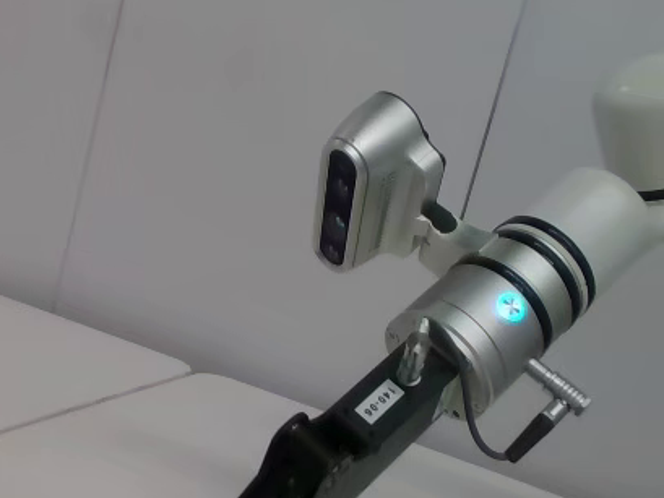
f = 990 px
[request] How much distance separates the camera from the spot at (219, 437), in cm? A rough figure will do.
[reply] around 73 cm
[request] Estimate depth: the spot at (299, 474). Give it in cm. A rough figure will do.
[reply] around 36 cm
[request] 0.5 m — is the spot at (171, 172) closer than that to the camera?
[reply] no
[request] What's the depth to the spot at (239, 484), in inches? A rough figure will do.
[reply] around 26 in
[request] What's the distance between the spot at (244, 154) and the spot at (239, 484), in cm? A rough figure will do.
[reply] around 34 cm
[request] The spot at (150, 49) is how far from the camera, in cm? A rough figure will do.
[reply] around 91 cm
